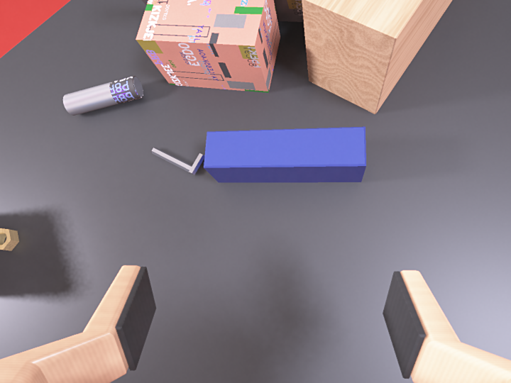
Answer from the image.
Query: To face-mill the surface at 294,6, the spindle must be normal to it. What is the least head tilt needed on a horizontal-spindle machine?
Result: 14°
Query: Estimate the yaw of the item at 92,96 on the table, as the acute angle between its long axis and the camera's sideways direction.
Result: 10°
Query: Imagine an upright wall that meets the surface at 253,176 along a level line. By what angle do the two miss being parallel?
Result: 0°
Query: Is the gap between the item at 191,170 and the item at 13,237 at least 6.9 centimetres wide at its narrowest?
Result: yes
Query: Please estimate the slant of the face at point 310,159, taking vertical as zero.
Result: 90°
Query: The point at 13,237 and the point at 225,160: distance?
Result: 14.9 centimetres
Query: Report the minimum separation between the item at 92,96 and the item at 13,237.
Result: 8.3 centimetres
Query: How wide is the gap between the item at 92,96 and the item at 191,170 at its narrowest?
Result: 3.7 centimetres
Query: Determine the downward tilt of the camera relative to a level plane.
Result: 71°
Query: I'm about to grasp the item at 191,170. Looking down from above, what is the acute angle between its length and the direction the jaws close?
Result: 28°
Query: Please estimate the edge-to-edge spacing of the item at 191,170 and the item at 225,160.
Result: 0.9 centimetres
